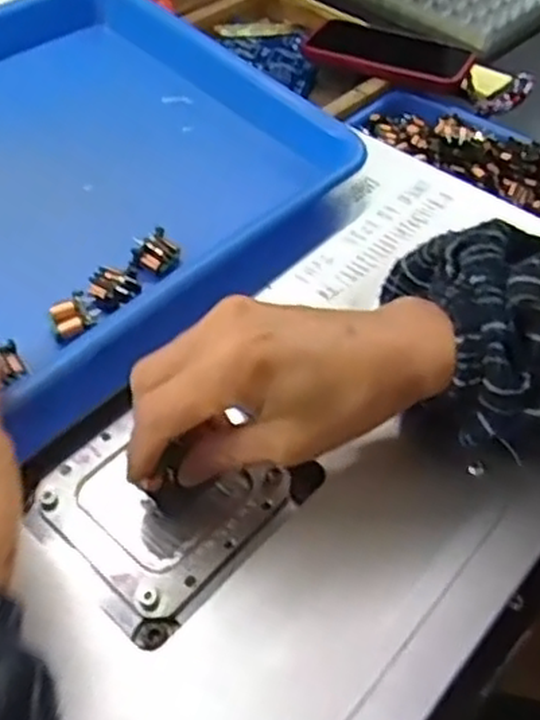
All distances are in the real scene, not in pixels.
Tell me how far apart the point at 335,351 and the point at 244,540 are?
0.09 meters

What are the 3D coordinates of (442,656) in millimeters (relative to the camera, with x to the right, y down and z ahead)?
(60, 101, 274)

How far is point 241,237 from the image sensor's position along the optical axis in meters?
0.38

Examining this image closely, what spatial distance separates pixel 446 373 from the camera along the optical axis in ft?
0.92

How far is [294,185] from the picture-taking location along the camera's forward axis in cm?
45.2

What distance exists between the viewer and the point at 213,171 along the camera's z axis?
0.50m

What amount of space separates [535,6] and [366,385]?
794 millimetres

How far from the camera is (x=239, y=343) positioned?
260 millimetres

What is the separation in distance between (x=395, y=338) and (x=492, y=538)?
0.09 m

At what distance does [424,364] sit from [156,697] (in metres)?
0.14

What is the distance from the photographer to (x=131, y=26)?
19.01 inches

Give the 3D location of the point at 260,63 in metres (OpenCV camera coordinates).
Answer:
(-0.010, -0.313, 0.771)

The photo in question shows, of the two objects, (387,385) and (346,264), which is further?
(346,264)

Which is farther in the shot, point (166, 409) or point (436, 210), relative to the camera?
point (436, 210)

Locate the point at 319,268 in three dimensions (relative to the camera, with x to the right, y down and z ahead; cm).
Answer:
(2.6, -4.9, 39.7)

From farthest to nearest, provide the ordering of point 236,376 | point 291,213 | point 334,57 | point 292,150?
point 334,57 → point 292,150 → point 291,213 → point 236,376

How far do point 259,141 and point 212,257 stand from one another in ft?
0.41

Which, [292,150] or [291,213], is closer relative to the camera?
[291,213]

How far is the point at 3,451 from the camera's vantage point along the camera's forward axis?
26.3 centimetres

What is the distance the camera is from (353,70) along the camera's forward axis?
73.1 centimetres

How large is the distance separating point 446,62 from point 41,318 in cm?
50.4

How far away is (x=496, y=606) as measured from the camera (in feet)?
0.93

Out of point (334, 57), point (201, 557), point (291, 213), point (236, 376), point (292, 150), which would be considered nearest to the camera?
point (236, 376)
